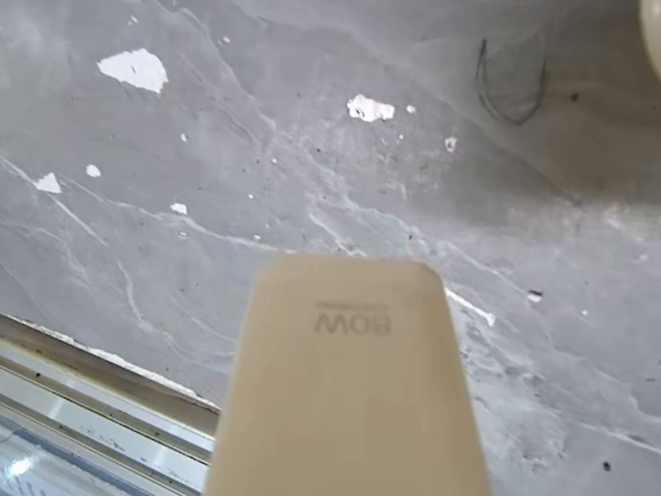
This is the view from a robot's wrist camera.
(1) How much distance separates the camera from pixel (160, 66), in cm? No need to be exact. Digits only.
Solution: 17
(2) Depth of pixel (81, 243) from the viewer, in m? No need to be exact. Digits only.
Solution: 0.22
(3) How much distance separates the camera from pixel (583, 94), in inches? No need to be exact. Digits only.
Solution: 5
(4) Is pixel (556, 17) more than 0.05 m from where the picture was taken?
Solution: Yep
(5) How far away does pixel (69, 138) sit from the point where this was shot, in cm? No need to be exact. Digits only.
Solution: 20
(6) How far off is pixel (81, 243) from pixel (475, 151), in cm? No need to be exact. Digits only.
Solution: 16
